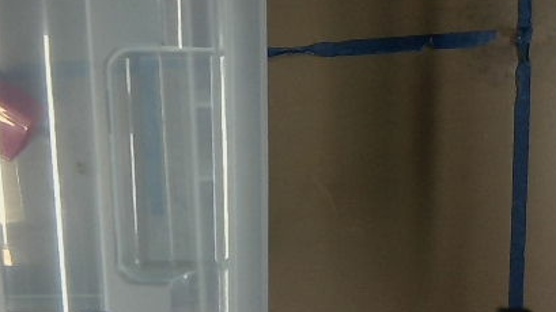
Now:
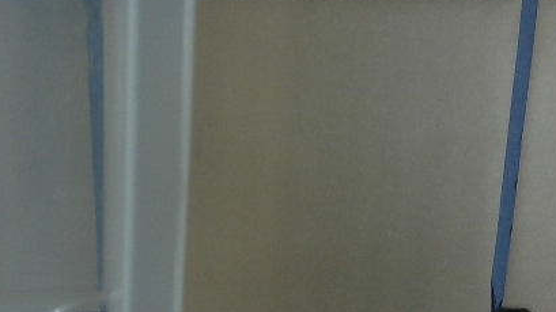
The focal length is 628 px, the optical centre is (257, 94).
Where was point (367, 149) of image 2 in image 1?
out of view
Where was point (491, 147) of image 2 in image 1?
out of view
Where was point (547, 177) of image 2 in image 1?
out of view
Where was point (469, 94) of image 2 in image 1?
out of view
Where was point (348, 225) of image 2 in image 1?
out of view
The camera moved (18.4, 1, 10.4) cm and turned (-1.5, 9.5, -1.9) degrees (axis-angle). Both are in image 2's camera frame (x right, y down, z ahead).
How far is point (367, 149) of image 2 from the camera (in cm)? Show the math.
Same point in image 1: out of view, so can't triangulate
Estimated depth ≈ 36.3 cm
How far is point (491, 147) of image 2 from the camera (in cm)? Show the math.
Same point in image 1: out of view, so can't triangulate
Estimated depth ≈ 37.6 cm
